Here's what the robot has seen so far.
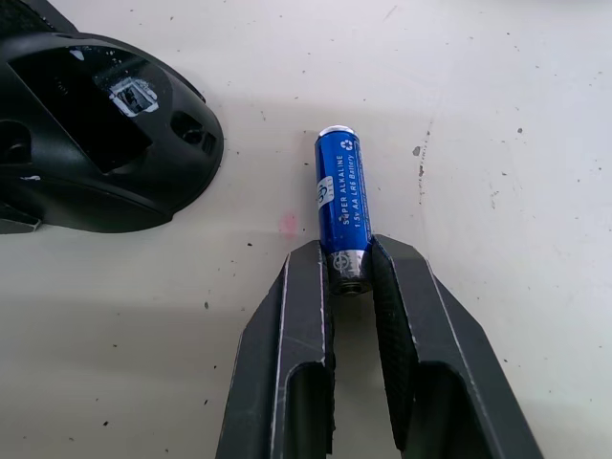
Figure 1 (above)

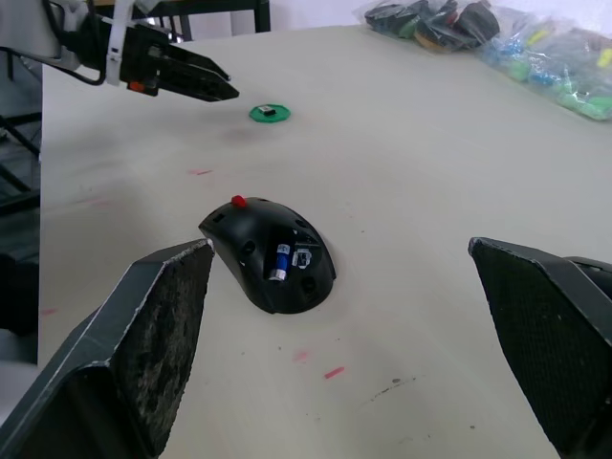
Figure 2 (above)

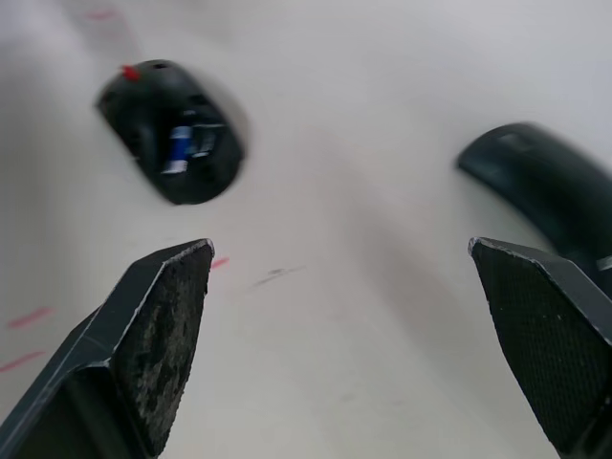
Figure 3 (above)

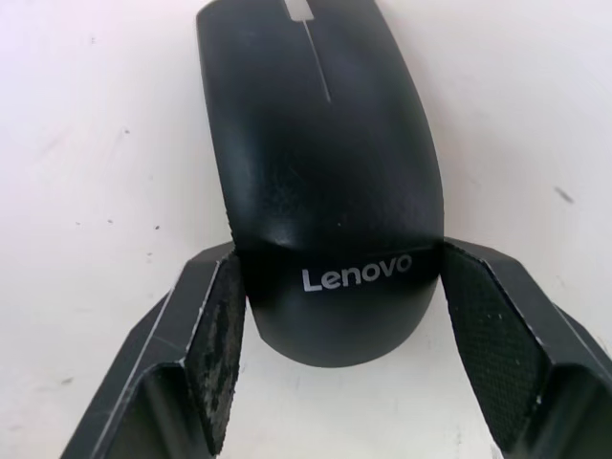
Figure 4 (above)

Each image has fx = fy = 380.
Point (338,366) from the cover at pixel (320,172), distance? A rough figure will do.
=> Approx. 5 cm
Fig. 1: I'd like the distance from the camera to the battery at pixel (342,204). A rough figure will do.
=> Approx. 10 cm
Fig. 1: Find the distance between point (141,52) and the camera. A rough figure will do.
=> Approx. 12 cm
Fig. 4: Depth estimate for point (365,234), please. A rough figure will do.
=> Approx. 8 cm
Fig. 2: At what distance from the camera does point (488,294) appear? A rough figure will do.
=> Approx. 9 cm
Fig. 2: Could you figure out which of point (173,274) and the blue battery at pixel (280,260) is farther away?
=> The blue battery at pixel (280,260)
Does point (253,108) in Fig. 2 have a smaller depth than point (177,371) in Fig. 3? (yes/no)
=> No
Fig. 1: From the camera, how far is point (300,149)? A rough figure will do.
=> Approx. 12 cm
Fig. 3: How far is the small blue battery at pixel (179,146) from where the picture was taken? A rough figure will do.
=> Approx. 20 cm
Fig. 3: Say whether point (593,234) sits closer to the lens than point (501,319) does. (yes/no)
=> No
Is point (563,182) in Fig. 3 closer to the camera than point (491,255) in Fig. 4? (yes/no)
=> No
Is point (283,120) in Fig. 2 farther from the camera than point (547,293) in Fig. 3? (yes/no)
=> Yes
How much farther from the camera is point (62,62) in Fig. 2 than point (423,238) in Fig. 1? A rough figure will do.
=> 21 cm
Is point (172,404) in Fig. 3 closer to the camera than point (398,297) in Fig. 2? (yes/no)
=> Yes
